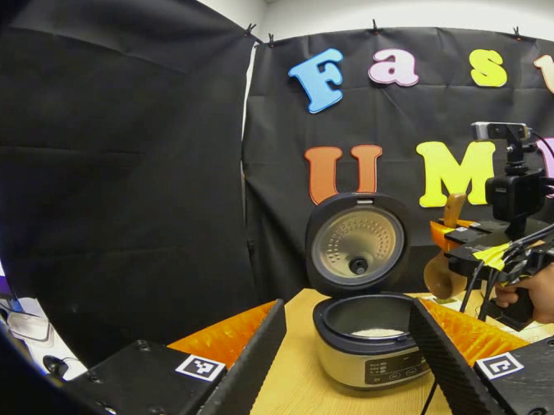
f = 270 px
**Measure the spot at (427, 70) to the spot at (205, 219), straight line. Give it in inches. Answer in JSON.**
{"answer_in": 45}

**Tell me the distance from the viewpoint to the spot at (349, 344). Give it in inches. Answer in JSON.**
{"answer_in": 13}

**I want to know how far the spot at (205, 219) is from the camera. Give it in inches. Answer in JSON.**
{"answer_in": 38}

